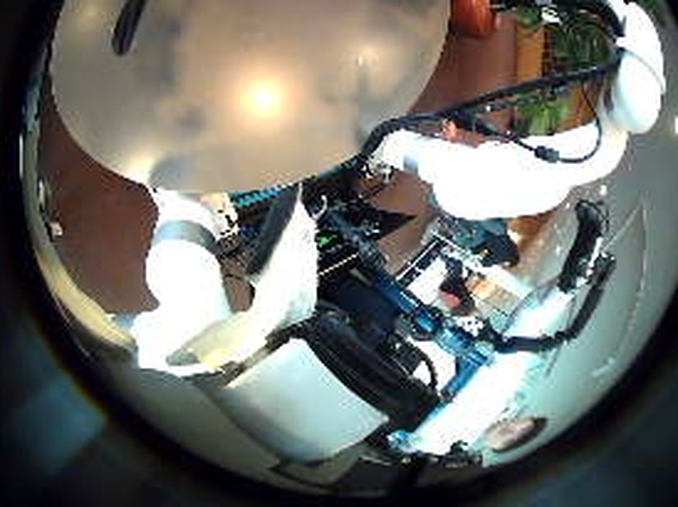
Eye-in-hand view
<question>What is the distance between the camera and the point at (211, 161)?
(A) 8 in
(B) 4 in</question>
<answer>(A) 8 in</answer>
<question>The point at (424, 147) and the point at (246, 189): distance?
(A) 13 in
(B) 23 in</question>
<answer>(A) 13 in</answer>
<question>What is the depth value of the point at (270, 105)?
(A) 4 in
(B) 2 in
(C) 7 in</question>
<answer>(C) 7 in</answer>
<question>Which one is closer up, the point at (246, 189) or the point at (209, 97)?
(A) the point at (209, 97)
(B) the point at (246, 189)</question>
<answer>(A) the point at (209, 97)</answer>
<question>If I'm looking through this camera, how far away is the point at (424, 147)?
(A) 7 in
(B) 22 in
(C) 12 in</question>
<answer>(C) 12 in</answer>
<question>What is the distance between the camera and the point at (466, 159)?
(A) 15 in
(B) 9 in
(C) 3 in
(D) 5 in</question>
<answer>(B) 9 in</answer>
<question>Is the point at (449, 149) in excess of 4.5 in from the lens?
(A) Yes
(B) No</question>
<answer>(A) Yes</answer>
